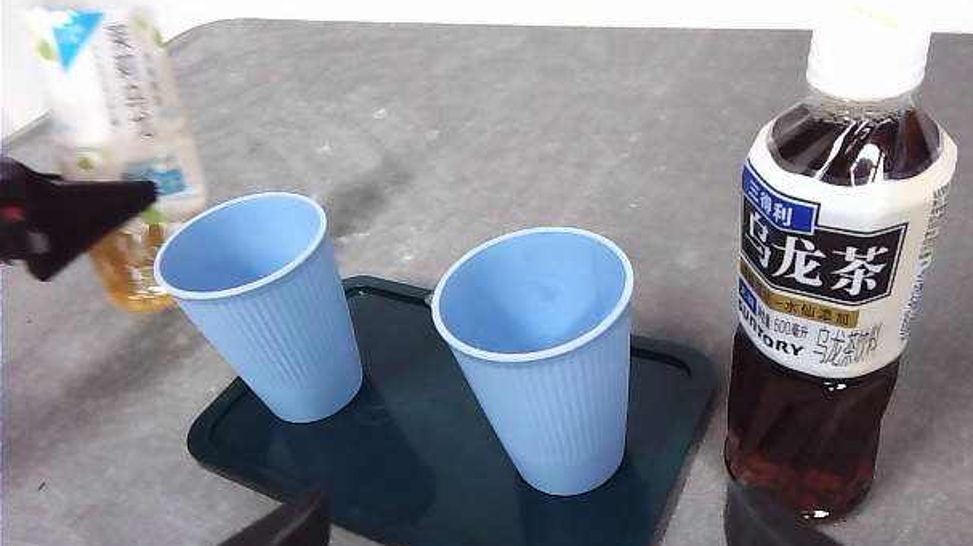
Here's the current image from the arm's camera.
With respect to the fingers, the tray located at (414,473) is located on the left.
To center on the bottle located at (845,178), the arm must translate right.
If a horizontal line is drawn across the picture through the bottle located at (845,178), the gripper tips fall below it.
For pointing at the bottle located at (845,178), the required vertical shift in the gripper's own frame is up.
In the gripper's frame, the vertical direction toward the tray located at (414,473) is down.
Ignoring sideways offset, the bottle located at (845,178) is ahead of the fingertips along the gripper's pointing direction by 10.3 cm.
